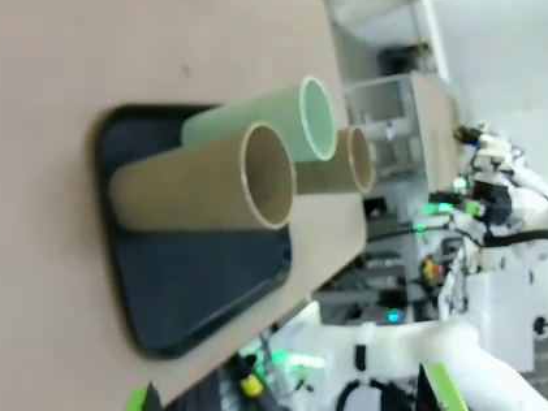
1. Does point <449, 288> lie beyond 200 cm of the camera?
Yes.
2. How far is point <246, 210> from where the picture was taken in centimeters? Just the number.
35.5
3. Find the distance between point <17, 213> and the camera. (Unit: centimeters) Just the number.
34.0
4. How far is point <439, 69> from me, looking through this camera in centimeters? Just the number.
308.3
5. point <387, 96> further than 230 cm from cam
Yes.
